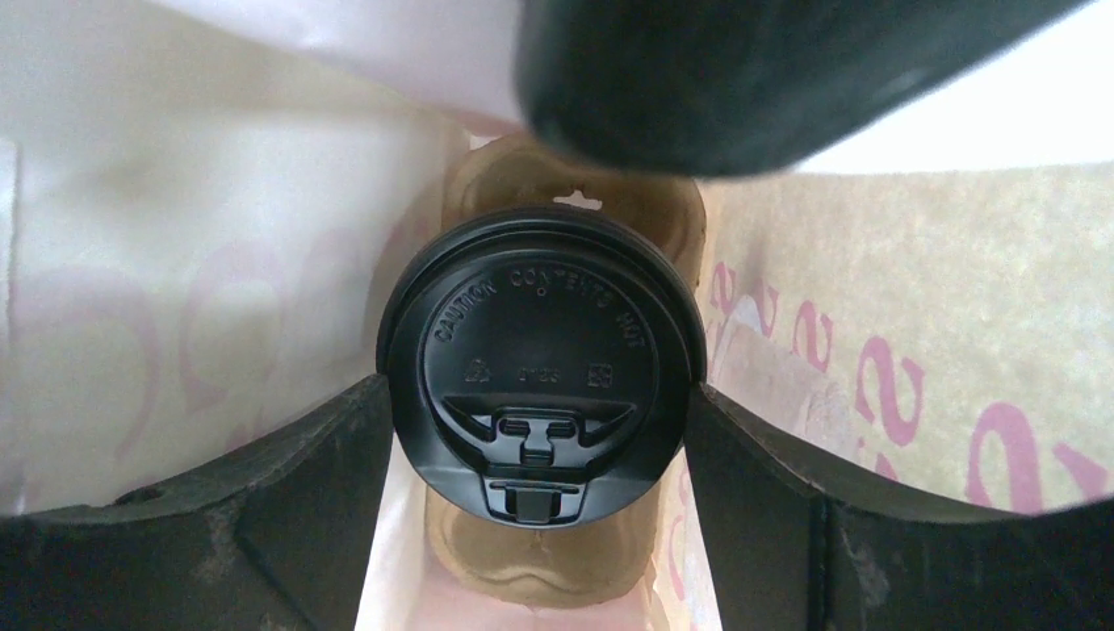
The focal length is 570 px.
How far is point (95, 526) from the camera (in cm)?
4.9
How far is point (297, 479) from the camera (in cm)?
9.0
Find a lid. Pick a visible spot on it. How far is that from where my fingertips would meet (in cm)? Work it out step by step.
Where the fingertips would meet: at (538, 391), depth ~ 14.9 cm
Lid: at (539, 358), depth ~ 13.8 cm
Ahead = object depth - fingertip depth = 13.8 - 14.9 = -1.1 cm
Right of the fingertips ~ 0.0 cm
Down from the fingertips ~ -0.9 cm
Distance = sqrt(ahead**2 + right**2 + down**2) = sqrt((-1.1)**2 + 0.0**2 + (-0.9)**2) = 1.4 cm
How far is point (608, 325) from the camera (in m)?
0.135
